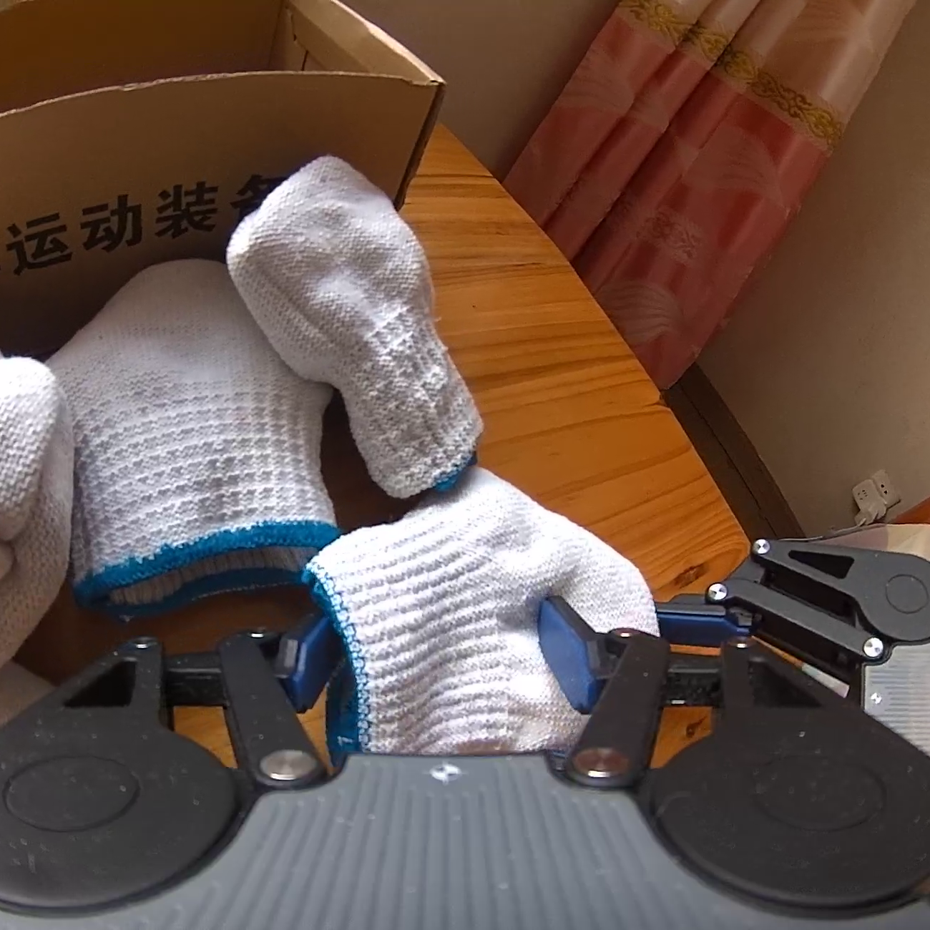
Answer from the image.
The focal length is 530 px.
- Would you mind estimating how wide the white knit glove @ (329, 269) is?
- 0.048 m
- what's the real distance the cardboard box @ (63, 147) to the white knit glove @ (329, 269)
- 0.099 m
